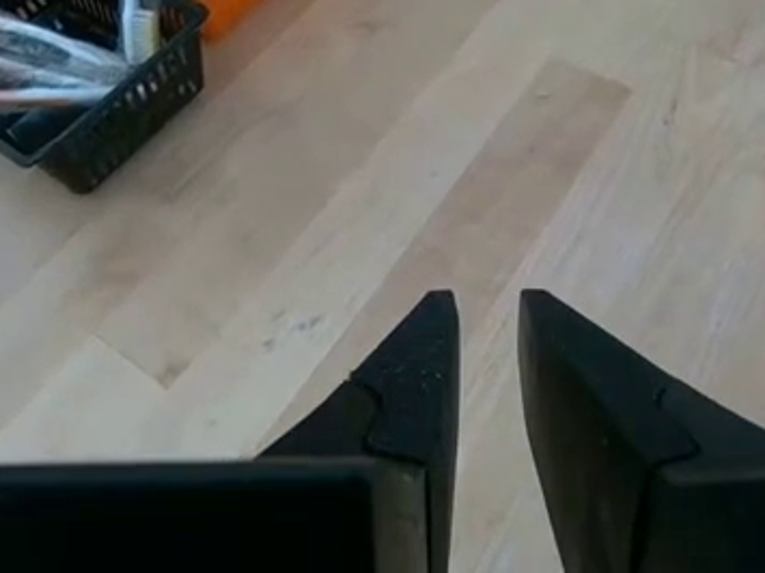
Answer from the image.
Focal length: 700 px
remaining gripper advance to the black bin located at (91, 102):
23.4 centimeters
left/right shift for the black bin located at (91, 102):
16.8 centimeters left
